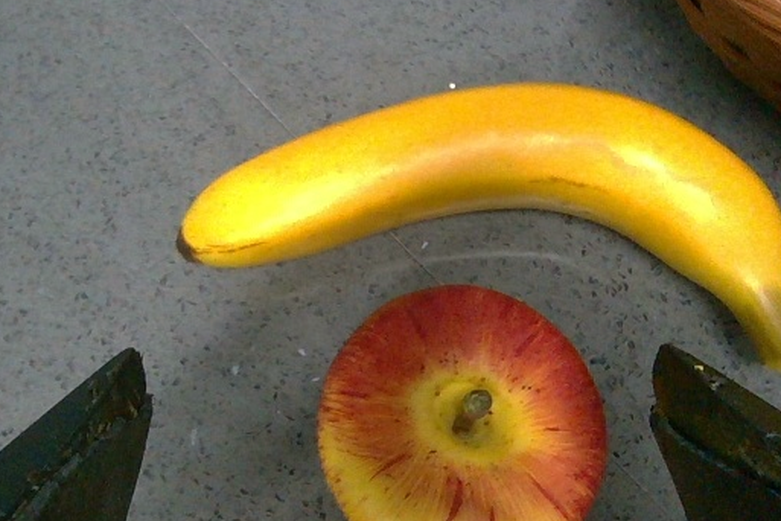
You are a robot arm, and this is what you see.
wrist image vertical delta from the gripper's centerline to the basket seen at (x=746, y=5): up: 4.0 cm
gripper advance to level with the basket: 9.7 cm
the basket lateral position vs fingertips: right: 10.6 cm
